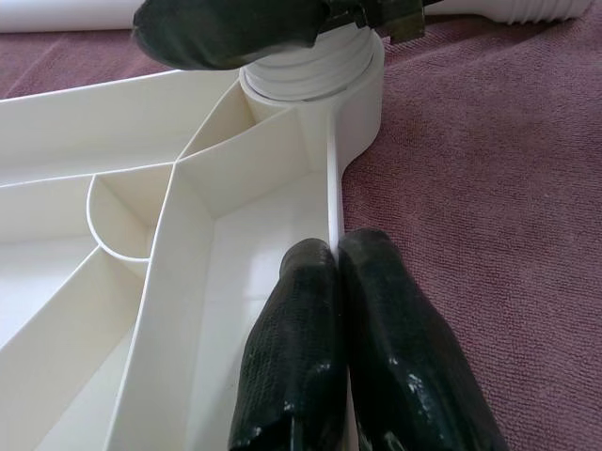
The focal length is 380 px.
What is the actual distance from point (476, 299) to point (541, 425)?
3.4 centimetres

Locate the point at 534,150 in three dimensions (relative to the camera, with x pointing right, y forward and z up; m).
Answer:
(0.082, 0.136, 0.027)

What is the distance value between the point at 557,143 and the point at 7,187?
0.717 feet

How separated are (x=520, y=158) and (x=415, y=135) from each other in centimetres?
3.9

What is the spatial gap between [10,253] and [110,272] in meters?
0.080

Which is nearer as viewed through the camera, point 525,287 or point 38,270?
point 525,287

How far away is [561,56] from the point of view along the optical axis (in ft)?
0.514

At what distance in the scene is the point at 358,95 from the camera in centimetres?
13.8

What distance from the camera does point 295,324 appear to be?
62mm

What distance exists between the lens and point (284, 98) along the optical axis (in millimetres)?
139

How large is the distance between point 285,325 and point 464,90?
5.57 inches

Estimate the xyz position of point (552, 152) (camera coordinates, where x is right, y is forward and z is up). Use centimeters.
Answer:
(8.8, 13.4, 2.6)

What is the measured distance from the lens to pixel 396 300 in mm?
63

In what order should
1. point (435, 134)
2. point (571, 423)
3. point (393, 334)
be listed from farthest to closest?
1. point (435, 134)
2. point (571, 423)
3. point (393, 334)

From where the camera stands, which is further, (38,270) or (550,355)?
(38,270)

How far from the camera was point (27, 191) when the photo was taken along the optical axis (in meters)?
0.161

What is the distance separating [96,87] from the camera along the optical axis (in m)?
0.192

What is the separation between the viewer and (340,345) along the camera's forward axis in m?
0.062

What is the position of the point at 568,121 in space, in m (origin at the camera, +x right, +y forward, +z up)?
(0.097, 0.139, 0.038)

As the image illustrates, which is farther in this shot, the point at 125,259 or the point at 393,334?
the point at 125,259

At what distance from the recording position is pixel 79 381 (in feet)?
0.435

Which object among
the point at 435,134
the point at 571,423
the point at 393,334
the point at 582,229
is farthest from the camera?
the point at 435,134

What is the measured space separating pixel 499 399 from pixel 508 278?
0.035 meters
